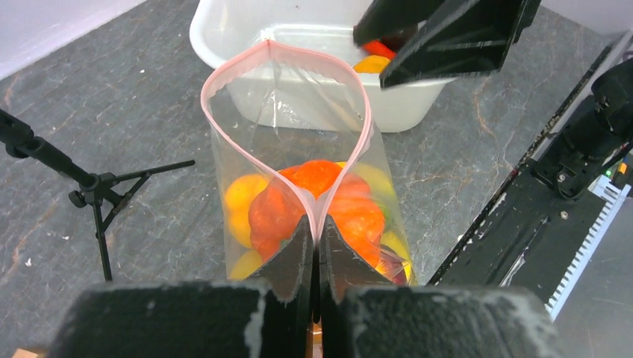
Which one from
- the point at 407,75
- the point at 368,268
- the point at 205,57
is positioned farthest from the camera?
the point at 205,57

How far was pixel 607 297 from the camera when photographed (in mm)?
390

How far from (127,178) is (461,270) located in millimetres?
433

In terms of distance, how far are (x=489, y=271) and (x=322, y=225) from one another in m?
0.36

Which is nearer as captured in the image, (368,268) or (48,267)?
(368,268)

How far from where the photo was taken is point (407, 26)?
0.822 ft

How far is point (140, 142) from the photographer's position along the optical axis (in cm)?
47.7

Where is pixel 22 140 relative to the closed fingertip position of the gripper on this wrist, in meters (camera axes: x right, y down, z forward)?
(-0.259, -0.053, 0.129)

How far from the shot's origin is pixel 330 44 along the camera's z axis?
561 mm

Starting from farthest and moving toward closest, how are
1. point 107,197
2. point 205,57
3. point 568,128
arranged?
1. point 568,128
2. point 107,197
3. point 205,57

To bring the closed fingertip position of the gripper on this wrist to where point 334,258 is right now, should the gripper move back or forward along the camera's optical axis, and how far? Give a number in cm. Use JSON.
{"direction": "back", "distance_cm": 5.7}

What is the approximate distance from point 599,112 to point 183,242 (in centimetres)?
55.9

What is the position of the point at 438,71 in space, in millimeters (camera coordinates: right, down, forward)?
(79, -74, 218)

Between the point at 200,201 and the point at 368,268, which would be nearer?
the point at 368,268

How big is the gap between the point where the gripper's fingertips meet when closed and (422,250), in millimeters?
303

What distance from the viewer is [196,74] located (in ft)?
1.76

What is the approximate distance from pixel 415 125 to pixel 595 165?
26.2cm

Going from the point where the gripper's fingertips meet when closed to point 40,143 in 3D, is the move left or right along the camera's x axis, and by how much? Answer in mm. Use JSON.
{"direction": "left", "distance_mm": 259}

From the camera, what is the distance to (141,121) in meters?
0.49

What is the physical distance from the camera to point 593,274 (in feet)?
1.32

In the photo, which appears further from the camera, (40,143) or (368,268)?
(40,143)

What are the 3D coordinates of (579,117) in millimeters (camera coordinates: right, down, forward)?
(374, -91, 463)

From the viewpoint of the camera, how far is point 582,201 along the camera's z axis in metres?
0.44

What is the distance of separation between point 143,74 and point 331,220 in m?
0.54

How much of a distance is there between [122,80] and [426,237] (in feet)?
1.76

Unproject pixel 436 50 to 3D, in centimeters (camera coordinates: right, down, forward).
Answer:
(7.3, -8.3, 20.4)

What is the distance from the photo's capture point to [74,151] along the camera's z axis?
0.47m
